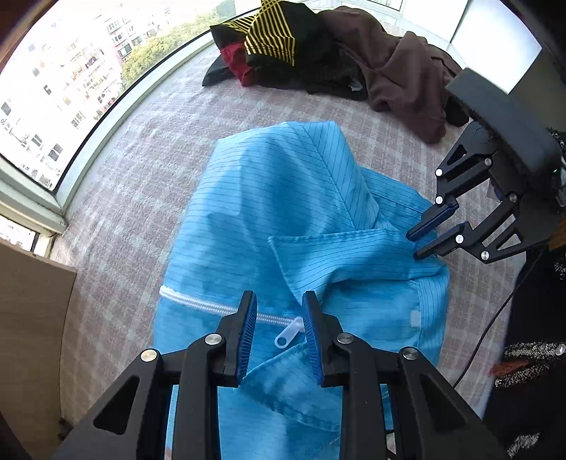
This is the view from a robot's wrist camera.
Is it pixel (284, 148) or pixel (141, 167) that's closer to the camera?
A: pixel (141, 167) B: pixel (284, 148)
B
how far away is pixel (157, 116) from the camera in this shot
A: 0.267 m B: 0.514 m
A
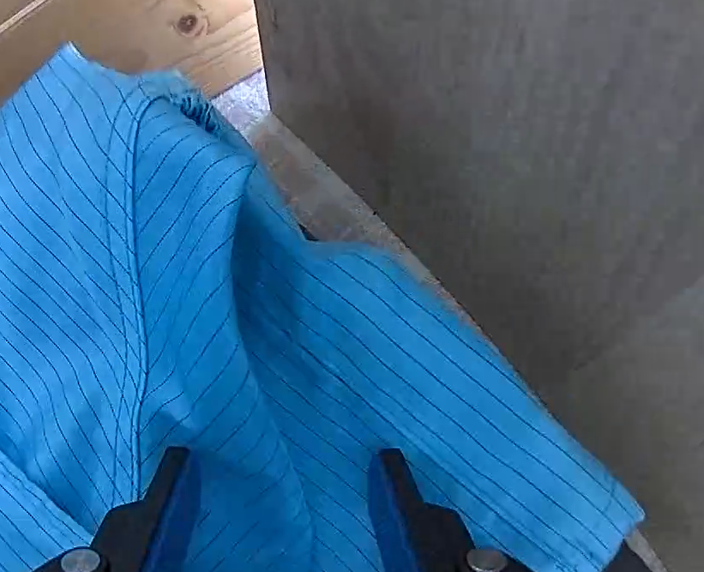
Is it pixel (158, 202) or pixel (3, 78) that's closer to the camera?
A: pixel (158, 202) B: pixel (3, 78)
A
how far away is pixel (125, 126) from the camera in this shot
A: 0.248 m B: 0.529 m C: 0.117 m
C
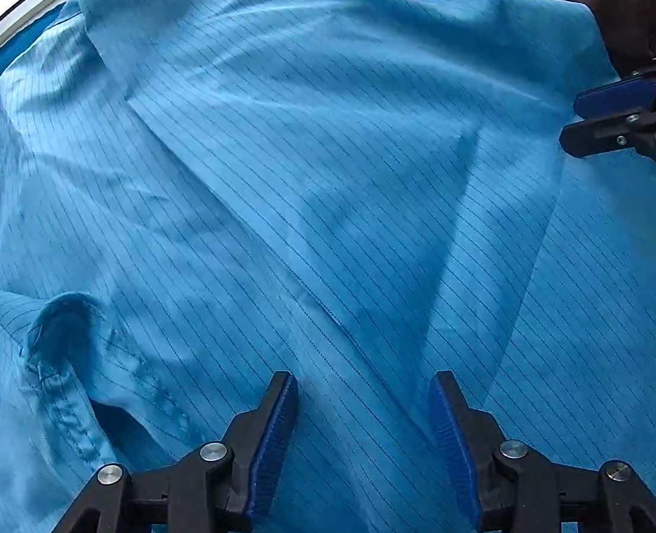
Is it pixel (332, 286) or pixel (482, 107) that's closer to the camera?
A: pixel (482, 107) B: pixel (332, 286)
B
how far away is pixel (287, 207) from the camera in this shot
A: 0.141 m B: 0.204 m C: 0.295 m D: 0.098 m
A
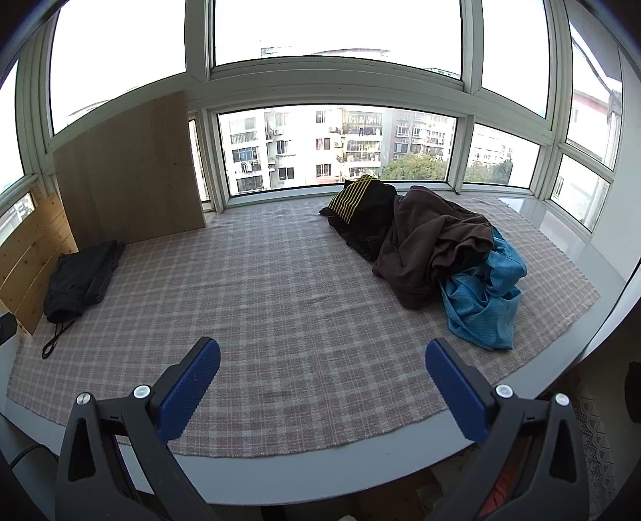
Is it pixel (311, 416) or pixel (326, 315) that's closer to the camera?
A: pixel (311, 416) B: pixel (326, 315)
A
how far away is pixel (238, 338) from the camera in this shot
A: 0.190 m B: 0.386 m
B
